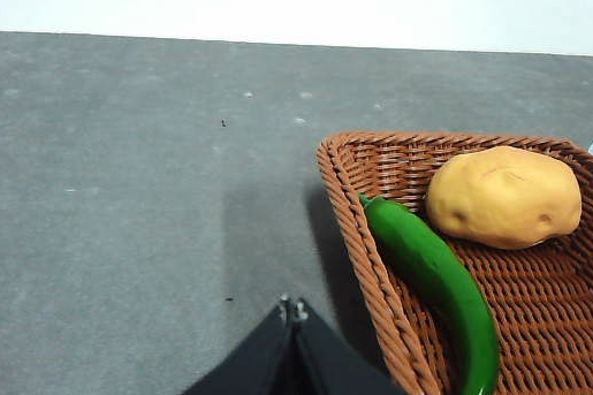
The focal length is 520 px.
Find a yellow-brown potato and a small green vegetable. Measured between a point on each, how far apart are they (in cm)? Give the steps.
Yellow-brown potato: pixel (500, 197), depth ≈ 31.1 cm
Small green vegetable: pixel (418, 255), depth ≈ 29.2 cm
Gap across the image ≈ 6.2 cm
Depth gap = 31.1 − 29.2 = 1.9 cm
Total distance = √(gap across the image² + depth gap²) = √(6.2² + 1.9²) = 6.5 cm
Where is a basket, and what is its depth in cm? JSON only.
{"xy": [569, 298], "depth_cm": 31.3}
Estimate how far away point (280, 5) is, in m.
0.720
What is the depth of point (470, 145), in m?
0.371
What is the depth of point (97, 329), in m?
0.276
